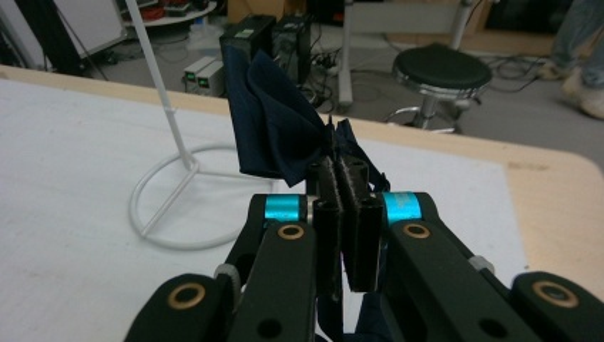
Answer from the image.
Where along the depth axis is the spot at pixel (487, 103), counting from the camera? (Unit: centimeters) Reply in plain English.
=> The spot at pixel (487, 103) lies at roughly 172.7 cm from the camera.
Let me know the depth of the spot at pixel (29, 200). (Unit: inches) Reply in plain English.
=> The spot at pixel (29, 200) sits 11.5 in from the camera.
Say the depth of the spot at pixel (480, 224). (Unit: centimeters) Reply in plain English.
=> The range from the camera to the spot at pixel (480, 224) is 26.1 cm.
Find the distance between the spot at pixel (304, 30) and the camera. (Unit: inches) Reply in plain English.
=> In this image, the depth of the spot at pixel (304, 30) is roughly 66.1 in.
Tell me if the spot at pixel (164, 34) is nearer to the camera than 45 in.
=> no
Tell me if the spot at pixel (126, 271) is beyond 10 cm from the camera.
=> yes
